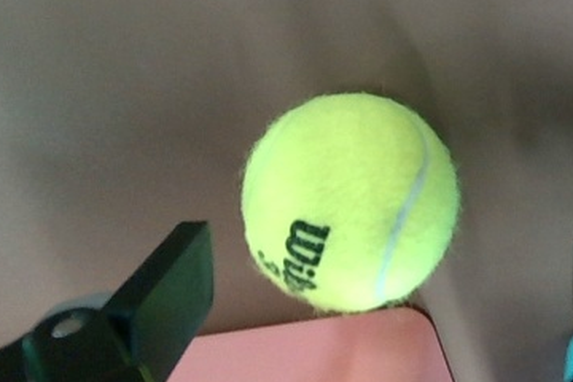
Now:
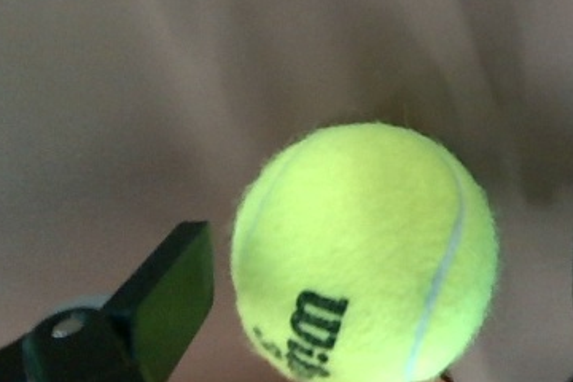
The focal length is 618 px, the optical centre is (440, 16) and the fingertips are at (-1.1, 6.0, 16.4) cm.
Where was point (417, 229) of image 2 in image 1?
[385, 175]
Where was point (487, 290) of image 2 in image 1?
[447, 228]
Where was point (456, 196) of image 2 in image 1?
[421, 152]
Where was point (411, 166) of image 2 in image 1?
[384, 127]
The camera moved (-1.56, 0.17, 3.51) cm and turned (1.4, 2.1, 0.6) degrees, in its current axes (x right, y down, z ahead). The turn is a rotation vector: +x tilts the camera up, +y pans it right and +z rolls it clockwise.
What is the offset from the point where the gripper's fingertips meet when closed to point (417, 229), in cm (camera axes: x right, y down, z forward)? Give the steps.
Match in image 1: (385, 175)
Lens distortion: small
Without the rotation = (385, 175) rotated by (-1.4, -2.1, -0.6) degrees = (363, 193)
Disparity in x = 363 − 417 = -54 px
Pixels from centre = 363 − 440 = -77 px
Depth = (focal length × move right − pixels from centre × move ahead) / disparity = (618 × (-1.56) − (-77) × 3.51) / (-54) = (-964.08 − (-270.27)) / (-54) = -693.81 / (-54) = 12.8 cm
Right of the camera = (x − centre x) × depth / focal length = (417 − 440) × 12.8 / 618 = -0.5 cm
Down from the camera = (y − centre y) × depth / focal length = (229 − 16) × 12.8 / 618 = 4.4 cm
From the fingertips = (right, down, depth) − fingertips = (-0.5, 4.4, 12.8) − (-1.1, 6.0, 16.4) = (0.6, -1.6, -3.6) cm
Would closing now pinch that exact spot? no
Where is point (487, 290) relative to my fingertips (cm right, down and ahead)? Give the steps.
Match in image 1: (447, 228)
Lens distortion: small
Without the rotation = (447, 228) rotated by (-1.4, -2.1, -0.6) degrees = (427, 245)
Disparity in x = 427 − 487 = -60 px
Pixels from centre = 427 − 440 = -13 px
Depth = (focal length × move right − pixels from centre × move ahead) / disparity = (618 × (-1.56) − (-13) × 3.51) / (-60) = (-964.08 − (-45.63)) / (-60) = -918.45 / (-60) = 15.3 cm
Right of the camera = (x − centre x) × depth / focal length = (487 − 440) × 15.3 / 618 = 1.2 cm
Down from the camera = (y − centre y) × depth / focal length = (290 − 16) × 15.3 / 618 = 6.8 cm
From the fingertips = (right, down, depth) − fingertips = (1.2, 6.8, 15.3) − (-1.1, 6.0, 16.4) = (2.3, 0.8, -1.1) cm
Would closing now pinch that exact spot? maybe
